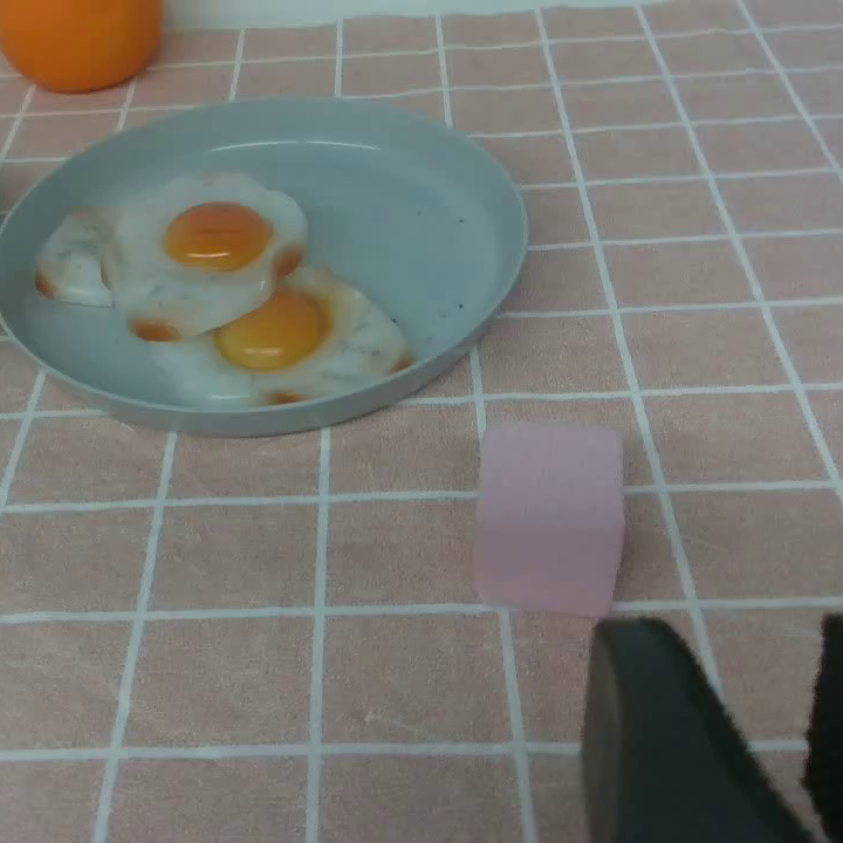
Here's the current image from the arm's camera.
1. gripper aperture needed for the pink block, in millimetres? Roughly is fine.
~35 millimeters.
